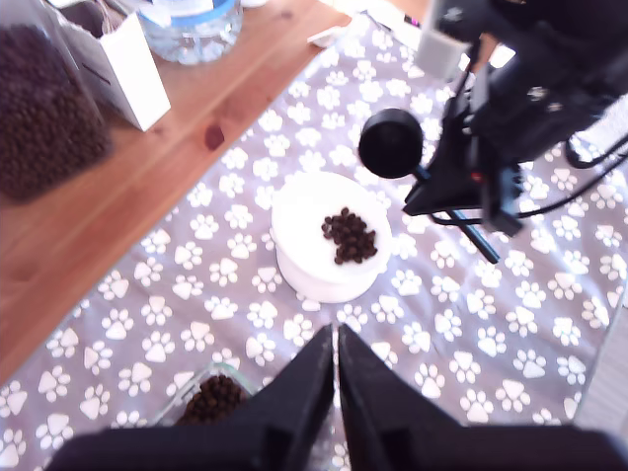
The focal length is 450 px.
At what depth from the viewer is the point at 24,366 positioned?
1.503ft

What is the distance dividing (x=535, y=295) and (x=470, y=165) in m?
0.309

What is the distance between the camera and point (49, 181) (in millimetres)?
544

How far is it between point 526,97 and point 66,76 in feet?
1.442

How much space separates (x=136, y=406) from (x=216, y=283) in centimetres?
14.5

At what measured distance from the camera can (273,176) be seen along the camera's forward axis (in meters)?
0.569

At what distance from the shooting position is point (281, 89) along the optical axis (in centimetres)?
63.4

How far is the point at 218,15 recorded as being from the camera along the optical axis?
588mm

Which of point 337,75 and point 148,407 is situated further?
point 337,75

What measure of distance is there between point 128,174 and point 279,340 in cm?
28.5

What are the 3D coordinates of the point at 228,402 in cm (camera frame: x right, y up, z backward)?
(-7.8, -15.2, -40.7)

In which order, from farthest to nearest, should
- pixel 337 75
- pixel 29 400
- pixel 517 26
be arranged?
pixel 337 75, pixel 29 400, pixel 517 26

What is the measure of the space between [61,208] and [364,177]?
1.215ft

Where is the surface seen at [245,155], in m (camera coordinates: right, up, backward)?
(-0.089, 0.104, -0.581)

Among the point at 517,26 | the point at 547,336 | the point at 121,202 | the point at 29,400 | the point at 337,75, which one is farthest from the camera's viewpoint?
the point at 337,75

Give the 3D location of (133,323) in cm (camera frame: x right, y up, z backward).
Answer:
(-19.3, -9.4, -48.1)

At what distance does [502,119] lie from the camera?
0.847 feet

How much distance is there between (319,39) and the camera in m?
0.672

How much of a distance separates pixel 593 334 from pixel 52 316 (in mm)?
592

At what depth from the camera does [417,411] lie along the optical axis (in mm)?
82

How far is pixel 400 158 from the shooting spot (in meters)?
0.312

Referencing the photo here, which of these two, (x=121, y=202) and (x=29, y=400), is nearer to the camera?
(x=29, y=400)

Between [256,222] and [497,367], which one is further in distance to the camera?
[256,222]
